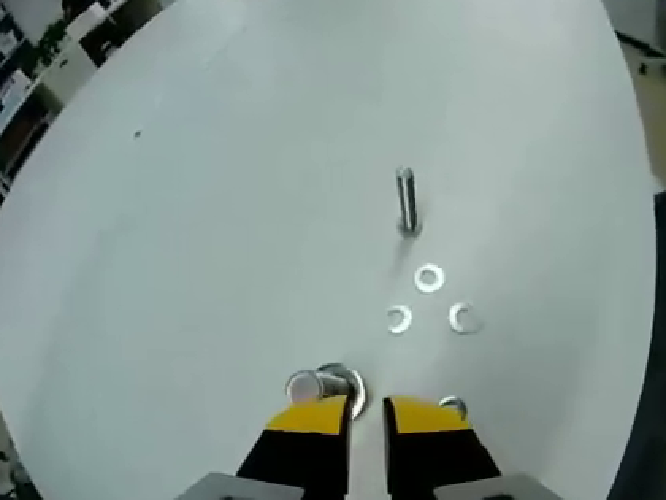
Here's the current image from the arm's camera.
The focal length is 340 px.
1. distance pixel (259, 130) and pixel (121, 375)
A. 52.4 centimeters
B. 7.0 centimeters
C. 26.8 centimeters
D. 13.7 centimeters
C
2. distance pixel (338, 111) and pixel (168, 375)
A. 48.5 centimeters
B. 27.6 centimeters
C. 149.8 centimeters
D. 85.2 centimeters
B
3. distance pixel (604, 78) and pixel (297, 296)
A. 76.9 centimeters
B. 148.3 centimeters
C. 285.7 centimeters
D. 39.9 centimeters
D
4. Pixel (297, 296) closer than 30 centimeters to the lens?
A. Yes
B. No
A
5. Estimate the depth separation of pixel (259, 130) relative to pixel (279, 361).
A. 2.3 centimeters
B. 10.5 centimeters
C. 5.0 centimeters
B
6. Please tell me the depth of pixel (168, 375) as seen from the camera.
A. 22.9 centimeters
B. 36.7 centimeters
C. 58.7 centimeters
A
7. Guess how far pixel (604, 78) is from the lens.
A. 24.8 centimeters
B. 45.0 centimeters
A
